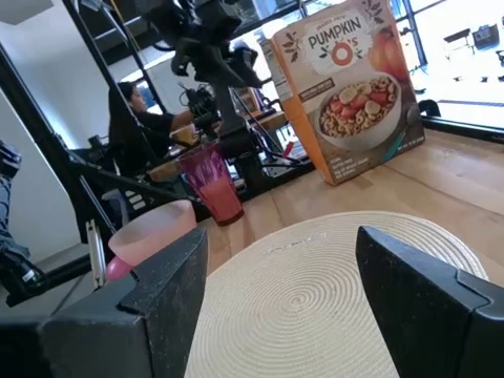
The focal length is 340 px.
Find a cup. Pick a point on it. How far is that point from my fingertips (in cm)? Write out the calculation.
Where the fingertips would meet: pixel (296, 246), depth ≈ 10.9 cm
Cup: pixel (202, 162), depth ≈ 66.0 cm
Ahead = object depth − fingertip depth = 66.0 − 10.9 = 55.1 cm
Right of the fingertips ≈ -13.0 cm
Down from the fingertips ≈ -7.1 cm
Distance = √(ahead² + right² + down²) = √(55.1² + (-13.0)² + (-7.1)²) = 57.1 cm
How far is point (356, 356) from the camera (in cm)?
28.4
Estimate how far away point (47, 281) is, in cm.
81.9
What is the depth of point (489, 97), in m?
3.48
